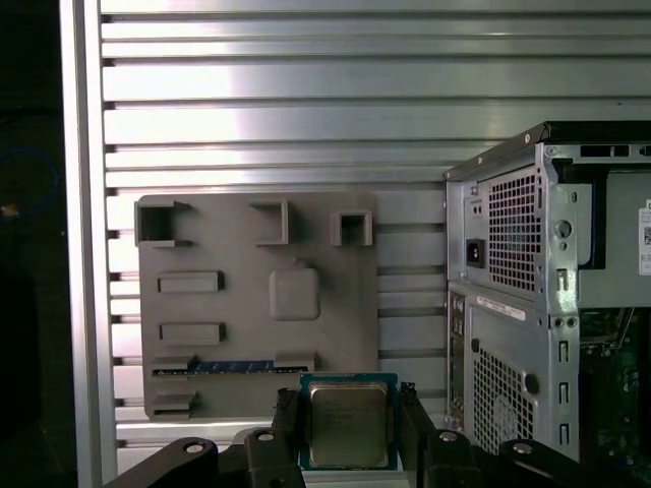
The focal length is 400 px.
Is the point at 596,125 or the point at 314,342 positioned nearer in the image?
the point at 596,125

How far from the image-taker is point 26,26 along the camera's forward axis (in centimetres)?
117.1

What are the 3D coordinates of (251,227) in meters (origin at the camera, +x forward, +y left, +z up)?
(0.368, 0.068, 0.020)

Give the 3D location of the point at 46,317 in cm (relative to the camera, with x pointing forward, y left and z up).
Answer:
(119.7, 84.1, -20.7)

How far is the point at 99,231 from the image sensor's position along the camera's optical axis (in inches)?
14.64

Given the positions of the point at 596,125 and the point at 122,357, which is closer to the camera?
the point at 596,125

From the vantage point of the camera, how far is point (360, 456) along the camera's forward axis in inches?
5.83

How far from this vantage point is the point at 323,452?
0.147 meters

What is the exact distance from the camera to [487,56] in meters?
0.377

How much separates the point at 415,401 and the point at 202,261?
270mm

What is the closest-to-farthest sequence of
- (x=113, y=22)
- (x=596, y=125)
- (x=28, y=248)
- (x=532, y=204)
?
(x=596, y=125) < (x=532, y=204) < (x=113, y=22) < (x=28, y=248)

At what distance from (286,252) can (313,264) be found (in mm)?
28

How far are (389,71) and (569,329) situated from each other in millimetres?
275

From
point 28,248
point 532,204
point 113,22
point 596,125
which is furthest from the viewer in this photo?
point 28,248

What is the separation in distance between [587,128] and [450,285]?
0.187m

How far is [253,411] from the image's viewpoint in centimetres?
37.3

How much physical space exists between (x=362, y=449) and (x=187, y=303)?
262 millimetres

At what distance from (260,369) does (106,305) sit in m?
0.159

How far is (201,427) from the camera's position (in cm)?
37.6

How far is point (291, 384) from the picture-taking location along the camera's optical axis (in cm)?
36.5

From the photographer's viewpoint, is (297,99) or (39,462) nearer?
(297,99)

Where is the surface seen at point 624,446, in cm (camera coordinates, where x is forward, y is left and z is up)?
(37.3, -28.0, -18.6)

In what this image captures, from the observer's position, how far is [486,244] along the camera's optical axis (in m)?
0.318
